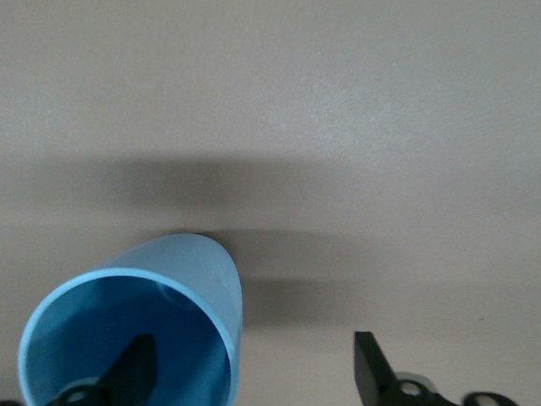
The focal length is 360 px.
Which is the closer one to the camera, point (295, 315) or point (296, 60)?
point (296, 60)

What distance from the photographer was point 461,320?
8.88 inches

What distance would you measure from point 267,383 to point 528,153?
0.706 ft

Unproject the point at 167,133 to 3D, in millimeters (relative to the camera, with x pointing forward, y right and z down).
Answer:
(213, -60, -41)

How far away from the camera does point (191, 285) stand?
0.428 feet

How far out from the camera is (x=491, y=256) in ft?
0.716

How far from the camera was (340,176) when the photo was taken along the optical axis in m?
0.213

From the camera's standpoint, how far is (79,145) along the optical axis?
0.215 metres

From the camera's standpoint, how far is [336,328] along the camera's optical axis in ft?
0.751

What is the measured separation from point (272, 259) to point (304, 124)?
0.083 metres

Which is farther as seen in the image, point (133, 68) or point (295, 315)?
point (295, 315)

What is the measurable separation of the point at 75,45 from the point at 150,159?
75 millimetres

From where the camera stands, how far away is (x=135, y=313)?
0.201 meters

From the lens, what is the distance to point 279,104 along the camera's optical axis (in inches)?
8.19

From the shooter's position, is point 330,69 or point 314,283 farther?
point 314,283

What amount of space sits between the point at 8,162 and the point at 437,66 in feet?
0.841

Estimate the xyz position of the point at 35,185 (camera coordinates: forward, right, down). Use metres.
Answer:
(0.220, -0.141, -0.010)

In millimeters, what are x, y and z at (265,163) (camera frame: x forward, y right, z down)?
(213, -3, -23)

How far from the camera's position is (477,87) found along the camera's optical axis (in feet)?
0.667

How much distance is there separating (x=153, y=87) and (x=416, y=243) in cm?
18.1

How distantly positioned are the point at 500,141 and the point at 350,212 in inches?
3.79
